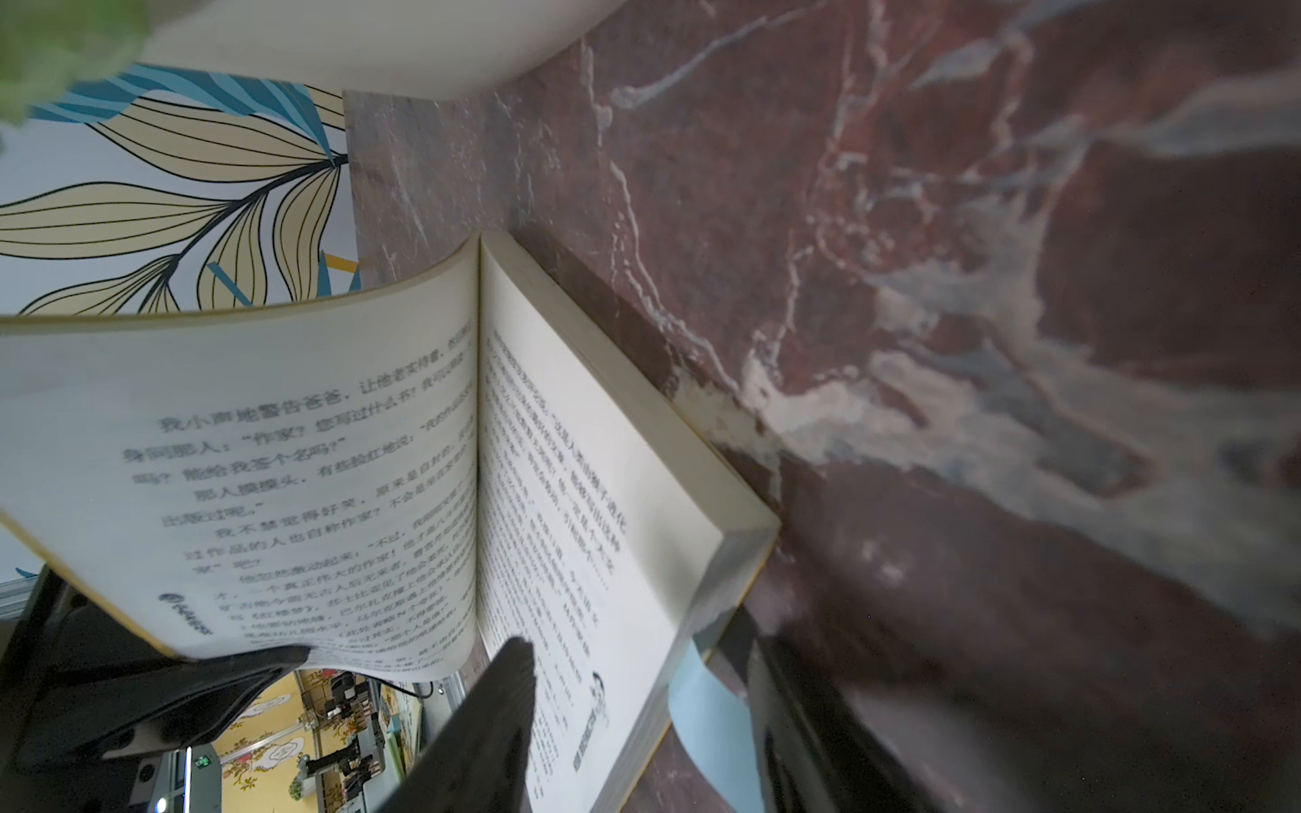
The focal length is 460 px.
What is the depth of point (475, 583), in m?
0.227
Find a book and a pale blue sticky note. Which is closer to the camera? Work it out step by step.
Book: at (390, 472), depth ≈ 14.7 cm
Pale blue sticky note: at (711, 715), depth ≈ 10.0 cm
Depths: 10.0 < 14.7
Answer: pale blue sticky note
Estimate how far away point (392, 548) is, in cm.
16.6
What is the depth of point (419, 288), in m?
0.128
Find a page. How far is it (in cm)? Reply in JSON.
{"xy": [237, 464], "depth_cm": 11.9}
